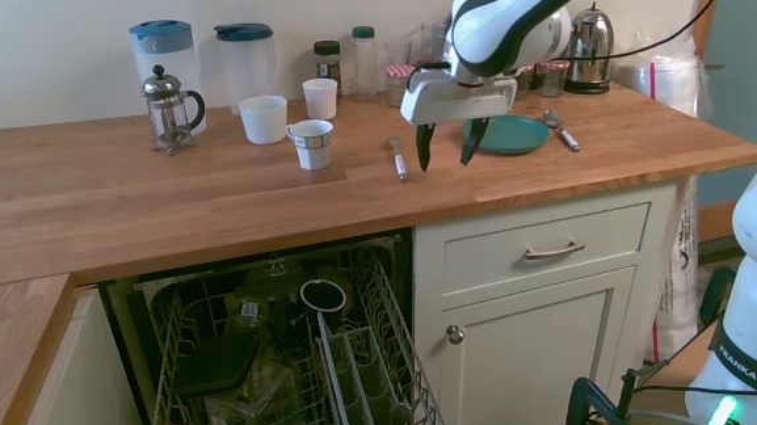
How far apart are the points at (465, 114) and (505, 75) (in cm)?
8.8
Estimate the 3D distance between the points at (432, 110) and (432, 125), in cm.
3.3
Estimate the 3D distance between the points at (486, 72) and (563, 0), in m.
0.127
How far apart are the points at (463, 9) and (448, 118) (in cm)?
22.0
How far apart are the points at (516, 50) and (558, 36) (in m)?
0.094
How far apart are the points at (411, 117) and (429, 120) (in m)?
0.035
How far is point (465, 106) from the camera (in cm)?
83.3
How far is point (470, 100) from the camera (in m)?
0.831
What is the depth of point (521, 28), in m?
0.602
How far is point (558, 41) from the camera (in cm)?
69.2
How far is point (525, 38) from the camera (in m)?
0.625
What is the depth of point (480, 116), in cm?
86.0
